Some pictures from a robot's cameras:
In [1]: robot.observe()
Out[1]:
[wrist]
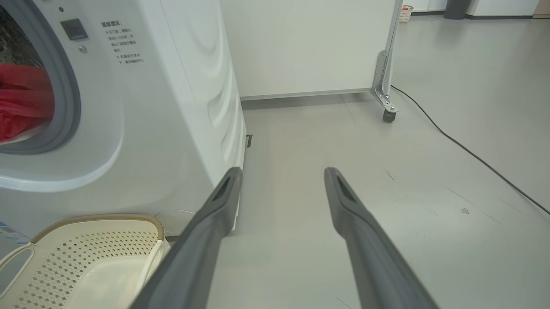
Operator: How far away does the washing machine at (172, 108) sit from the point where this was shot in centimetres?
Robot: It's about 27.1 cm away.
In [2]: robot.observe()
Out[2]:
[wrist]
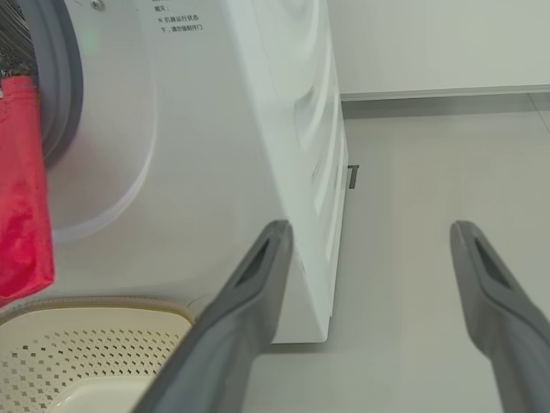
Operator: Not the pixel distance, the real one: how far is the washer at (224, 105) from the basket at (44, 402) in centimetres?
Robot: Straight line: 45.6 cm.
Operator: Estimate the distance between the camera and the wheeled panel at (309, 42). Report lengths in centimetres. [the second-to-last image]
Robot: 76.8 cm, roughly.
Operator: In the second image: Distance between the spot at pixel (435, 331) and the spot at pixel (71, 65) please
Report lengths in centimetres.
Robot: My estimate is 47.8 cm.
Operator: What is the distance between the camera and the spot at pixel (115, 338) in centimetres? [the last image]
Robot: I'd estimate 51.3 cm.
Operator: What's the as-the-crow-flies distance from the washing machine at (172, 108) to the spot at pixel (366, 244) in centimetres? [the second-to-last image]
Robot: The distance is about 27.4 cm.
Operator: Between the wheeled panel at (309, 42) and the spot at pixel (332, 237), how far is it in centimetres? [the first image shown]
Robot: ~66.0 cm
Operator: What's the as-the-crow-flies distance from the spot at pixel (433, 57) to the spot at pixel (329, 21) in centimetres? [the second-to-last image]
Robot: Around 102.0 cm.
